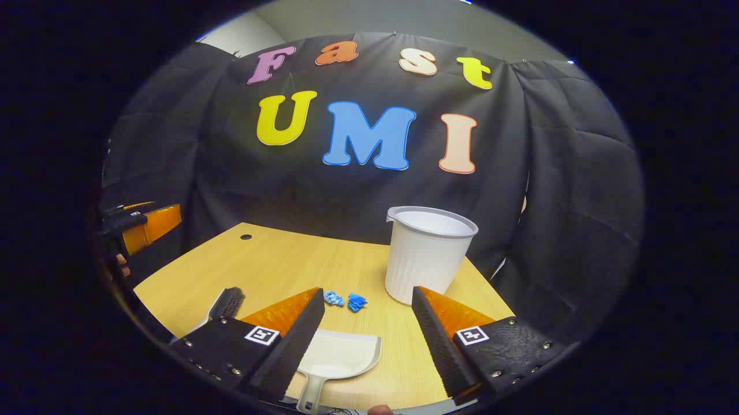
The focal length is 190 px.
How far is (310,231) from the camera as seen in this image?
82.2cm

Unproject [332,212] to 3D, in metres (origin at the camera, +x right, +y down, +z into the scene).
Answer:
(-0.171, 0.005, 0.800)

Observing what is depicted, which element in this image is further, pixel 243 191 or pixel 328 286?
pixel 243 191

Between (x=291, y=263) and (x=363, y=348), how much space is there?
39.3 centimetres

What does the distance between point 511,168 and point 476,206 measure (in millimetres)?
310

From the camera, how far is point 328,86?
2.097 ft

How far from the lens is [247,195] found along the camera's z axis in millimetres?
763

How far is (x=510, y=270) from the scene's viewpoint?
66.3 centimetres

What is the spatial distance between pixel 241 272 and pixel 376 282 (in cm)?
42.9

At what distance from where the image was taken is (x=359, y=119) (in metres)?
0.688

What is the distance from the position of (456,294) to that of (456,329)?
19.25 inches

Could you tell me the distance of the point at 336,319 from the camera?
0.358 m

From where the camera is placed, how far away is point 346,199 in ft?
2.574

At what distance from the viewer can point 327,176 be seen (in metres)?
0.756

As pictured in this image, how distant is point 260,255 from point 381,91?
902mm

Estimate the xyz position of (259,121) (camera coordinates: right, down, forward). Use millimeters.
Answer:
(-544, -502, 673)

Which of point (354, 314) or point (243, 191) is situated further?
point (243, 191)

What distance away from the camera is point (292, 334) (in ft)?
0.244

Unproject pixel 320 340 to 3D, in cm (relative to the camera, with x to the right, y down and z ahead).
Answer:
(-10.6, 30.5, 28.4)

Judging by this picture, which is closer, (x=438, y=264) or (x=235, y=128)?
(x=438, y=264)

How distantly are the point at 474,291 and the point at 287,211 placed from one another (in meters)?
0.842
